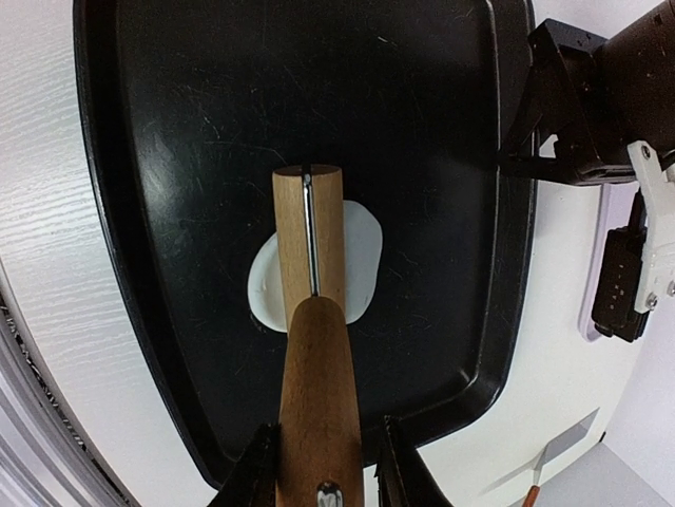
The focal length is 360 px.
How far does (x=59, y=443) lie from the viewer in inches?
7.03

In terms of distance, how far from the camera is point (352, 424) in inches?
3.57

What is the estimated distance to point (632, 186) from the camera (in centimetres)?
27.9

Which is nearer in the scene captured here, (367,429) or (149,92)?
(149,92)

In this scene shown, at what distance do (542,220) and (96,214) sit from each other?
297mm

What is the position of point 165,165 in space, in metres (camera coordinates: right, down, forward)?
(-0.079, -0.042, 0.158)

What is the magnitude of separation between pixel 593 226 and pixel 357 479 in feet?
1.061

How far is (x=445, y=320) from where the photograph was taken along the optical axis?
0.245 meters

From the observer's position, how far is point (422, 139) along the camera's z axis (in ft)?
0.639

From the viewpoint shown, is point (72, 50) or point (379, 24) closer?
point (72, 50)

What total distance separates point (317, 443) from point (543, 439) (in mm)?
481

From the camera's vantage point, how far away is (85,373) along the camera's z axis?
17.8 centimetres

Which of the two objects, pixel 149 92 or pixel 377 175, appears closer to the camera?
pixel 149 92

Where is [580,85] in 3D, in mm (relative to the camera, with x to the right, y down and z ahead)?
(100, -68, 110)

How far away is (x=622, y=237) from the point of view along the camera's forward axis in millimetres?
130

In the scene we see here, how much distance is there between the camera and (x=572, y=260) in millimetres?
279

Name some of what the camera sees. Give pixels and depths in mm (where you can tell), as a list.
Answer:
- orange handle (532, 495)
- wooden rolling pin (312, 238): 150 mm
- black tray (190, 106): 153 mm

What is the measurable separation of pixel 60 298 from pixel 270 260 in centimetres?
12.1
